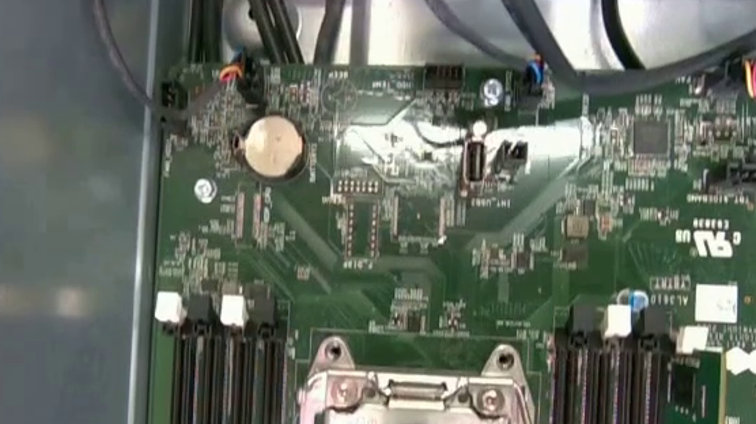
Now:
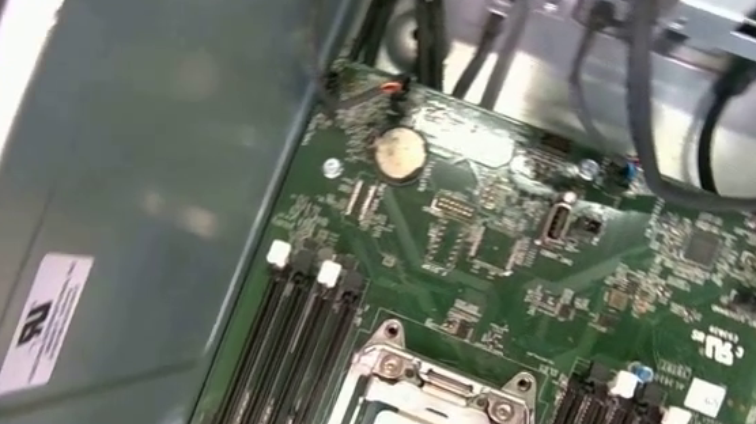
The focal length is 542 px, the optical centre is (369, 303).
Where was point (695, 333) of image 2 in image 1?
[679, 234]
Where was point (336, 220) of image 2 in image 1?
[229, 248]
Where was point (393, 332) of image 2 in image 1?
[336, 351]
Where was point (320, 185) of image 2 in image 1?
[198, 214]
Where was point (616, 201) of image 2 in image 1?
[535, 117]
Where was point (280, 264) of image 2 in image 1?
[175, 319]
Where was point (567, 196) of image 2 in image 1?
[476, 128]
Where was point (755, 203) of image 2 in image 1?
[691, 63]
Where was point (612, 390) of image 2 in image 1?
[606, 333]
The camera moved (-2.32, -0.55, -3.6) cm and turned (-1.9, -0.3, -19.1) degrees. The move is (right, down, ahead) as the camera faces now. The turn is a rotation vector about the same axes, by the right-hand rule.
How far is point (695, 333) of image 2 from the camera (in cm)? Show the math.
In image 1: (679, 234)
Lens distortion: small
Corrected for the turn = (679, 234) rotated by (1.9, 0.3, 19.1) degrees = (692, 322)
Parallax in y = 322 - 333 = -11 px
Pixels from centre = 322 - 303 = 19 px
Depth = (focal length * move down - pixels from centre * move ahead) / parallax = (542 * (-0.55) - 19 * (-3.6)) / (-11) = (-298.1 - (-68.4)) / (-11) = -229.7 / (-11) = 20.9 cm
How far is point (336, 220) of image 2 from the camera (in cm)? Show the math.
In image 1: (229, 248)
Lens distortion: small
Corrected for the turn = (229, 248) rotated by (1.9, 0.3, 19.1) degrees = (260, 188)
Parallax in x = 260 - 336 = -76 px
Pixels from centre = 260 - 369 = -109 px
Depth = (focal length * move right - pixels from centre * move ahead) / parallax = (542 * (-2.32) - (-109) * (-3.6)) / (-76) = (-1257.44 - 392.4) / (-76) = -1649.84 / (-76) = 21.7 cm
